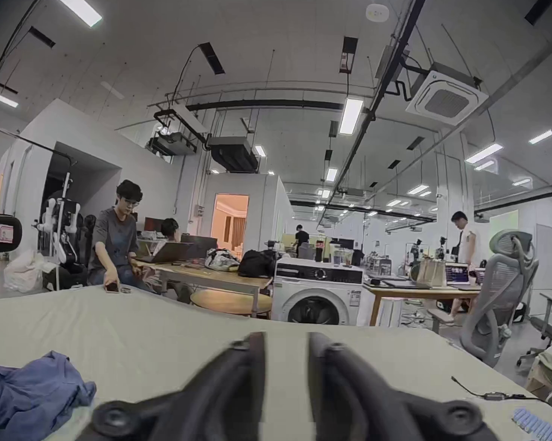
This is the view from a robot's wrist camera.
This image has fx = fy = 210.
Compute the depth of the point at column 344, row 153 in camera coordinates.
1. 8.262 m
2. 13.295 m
1
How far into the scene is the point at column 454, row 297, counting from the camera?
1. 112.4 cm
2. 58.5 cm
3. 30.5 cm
1
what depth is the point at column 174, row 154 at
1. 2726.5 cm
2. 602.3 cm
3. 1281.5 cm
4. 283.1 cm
2
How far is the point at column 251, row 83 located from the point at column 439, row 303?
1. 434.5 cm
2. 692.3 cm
2
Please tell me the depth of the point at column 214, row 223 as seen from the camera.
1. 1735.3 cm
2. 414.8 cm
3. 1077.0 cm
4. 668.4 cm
4
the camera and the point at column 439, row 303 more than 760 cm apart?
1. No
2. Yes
1
